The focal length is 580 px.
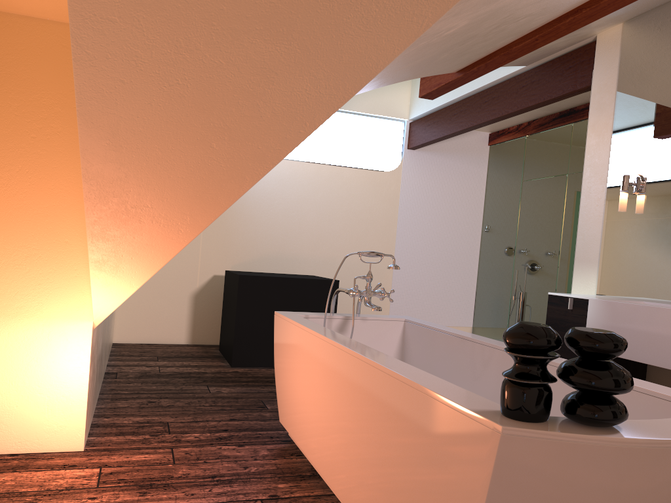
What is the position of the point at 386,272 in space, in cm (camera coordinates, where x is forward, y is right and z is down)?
(637, 56, -2)

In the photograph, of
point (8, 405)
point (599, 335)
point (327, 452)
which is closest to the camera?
point (599, 335)

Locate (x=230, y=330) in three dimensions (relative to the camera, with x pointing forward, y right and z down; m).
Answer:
(4.96, -0.90, 0.48)

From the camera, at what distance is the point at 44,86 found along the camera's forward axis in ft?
8.31

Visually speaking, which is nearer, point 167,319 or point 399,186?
point 167,319

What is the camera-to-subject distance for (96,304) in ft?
8.13

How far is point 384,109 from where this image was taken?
629 cm

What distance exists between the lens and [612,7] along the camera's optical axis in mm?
2331

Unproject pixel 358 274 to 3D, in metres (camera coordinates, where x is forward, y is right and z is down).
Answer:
(6.26, 0.25, 0.00)

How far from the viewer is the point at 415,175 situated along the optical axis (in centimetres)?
642

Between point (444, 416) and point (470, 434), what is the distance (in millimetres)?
116

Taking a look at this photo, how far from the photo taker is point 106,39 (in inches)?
50.3

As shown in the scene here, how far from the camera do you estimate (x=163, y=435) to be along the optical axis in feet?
9.74

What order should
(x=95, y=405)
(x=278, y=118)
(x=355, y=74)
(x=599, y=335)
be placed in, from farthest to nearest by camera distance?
(x=95, y=405) > (x=278, y=118) > (x=355, y=74) > (x=599, y=335)

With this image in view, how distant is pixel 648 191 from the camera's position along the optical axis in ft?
10.7

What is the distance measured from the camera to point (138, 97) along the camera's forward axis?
1433mm

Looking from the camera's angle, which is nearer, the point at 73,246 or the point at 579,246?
the point at 73,246

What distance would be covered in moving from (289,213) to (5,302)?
3.68 meters

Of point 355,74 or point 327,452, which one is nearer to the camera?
point 355,74

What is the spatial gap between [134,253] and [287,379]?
3.48 ft

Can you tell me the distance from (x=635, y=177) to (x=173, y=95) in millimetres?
2838

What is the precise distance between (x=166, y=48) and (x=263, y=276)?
354 cm

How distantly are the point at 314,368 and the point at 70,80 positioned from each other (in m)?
1.66
